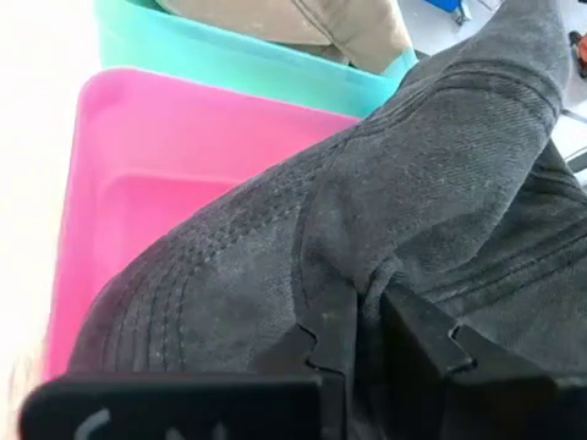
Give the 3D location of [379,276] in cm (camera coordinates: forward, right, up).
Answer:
(9.4, 2.1, -1.4)

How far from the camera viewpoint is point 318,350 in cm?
6.6

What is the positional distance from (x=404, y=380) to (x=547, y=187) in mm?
87

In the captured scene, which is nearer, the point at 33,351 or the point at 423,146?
the point at 423,146

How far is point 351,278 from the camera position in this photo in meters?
0.10

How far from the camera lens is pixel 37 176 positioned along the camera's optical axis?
0.18 m

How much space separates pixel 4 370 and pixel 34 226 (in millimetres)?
57

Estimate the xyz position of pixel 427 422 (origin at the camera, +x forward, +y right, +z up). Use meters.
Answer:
(0.067, 0.023, -0.035)

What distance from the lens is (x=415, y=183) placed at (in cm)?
10.1

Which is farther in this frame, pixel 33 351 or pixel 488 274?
pixel 33 351

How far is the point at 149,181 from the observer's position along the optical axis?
0.19 m

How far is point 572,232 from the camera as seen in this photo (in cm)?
11.9

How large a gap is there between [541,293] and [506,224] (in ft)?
0.08

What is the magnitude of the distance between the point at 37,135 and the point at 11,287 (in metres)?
0.07

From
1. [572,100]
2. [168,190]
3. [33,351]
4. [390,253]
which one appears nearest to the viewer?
[390,253]

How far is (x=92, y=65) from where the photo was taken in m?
0.22

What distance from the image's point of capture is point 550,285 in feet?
0.39

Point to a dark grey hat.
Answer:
[422, 183]
